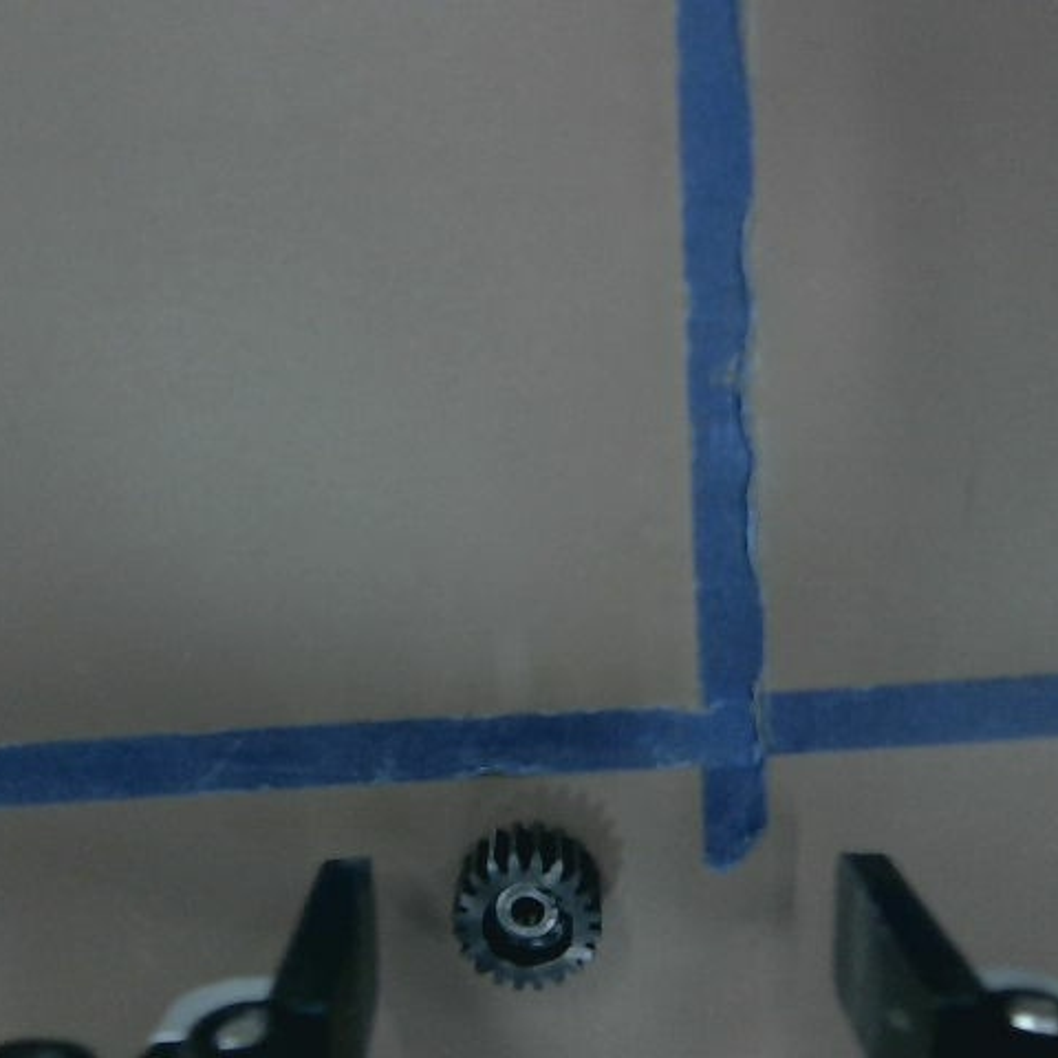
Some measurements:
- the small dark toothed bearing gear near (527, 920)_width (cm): 2
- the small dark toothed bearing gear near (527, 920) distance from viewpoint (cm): 15
